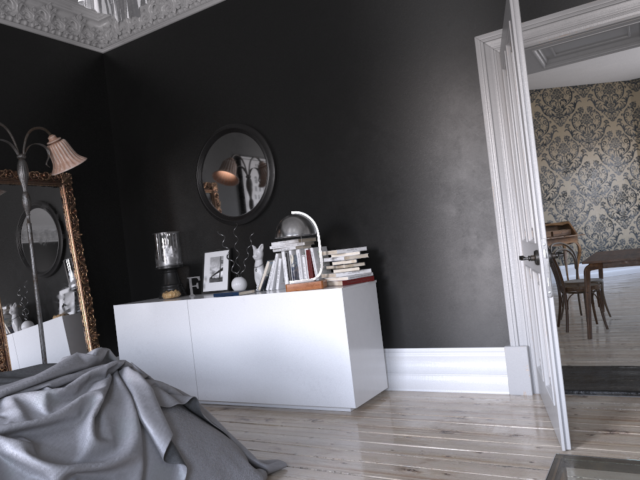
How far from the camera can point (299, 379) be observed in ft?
13.3

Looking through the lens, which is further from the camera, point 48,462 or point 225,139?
point 225,139

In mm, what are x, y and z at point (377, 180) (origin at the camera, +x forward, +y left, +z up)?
(4368, -456, 553)

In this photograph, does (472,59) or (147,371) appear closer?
(472,59)

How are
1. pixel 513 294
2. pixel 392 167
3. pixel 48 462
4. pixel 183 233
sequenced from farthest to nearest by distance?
pixel 183 233 → pixel 392 167 → pixel 513 294 → pixel 48 462

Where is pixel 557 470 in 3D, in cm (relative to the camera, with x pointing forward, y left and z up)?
(131, -56, -52)

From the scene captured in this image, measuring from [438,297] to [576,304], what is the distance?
4582 millimetres

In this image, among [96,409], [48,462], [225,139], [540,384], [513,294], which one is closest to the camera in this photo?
[48,462]

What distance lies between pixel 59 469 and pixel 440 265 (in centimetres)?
290

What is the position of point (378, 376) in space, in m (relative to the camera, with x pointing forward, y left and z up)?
(4.19, -0.44, -0.95)

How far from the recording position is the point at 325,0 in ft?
14.8

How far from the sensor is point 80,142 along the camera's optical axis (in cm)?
556

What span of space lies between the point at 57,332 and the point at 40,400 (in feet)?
9.63

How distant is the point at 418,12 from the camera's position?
4.12 metres

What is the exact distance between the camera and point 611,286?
945cm

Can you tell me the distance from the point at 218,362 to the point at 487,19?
3.26 metres

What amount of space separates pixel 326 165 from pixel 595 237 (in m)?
8.60

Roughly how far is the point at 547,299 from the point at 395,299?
5.41ft

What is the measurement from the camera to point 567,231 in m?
10.5

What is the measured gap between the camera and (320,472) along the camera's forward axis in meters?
2.91

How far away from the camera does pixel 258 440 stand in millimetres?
3522

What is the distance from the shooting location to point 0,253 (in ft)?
15.4

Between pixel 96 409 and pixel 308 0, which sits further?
pixel 308 0
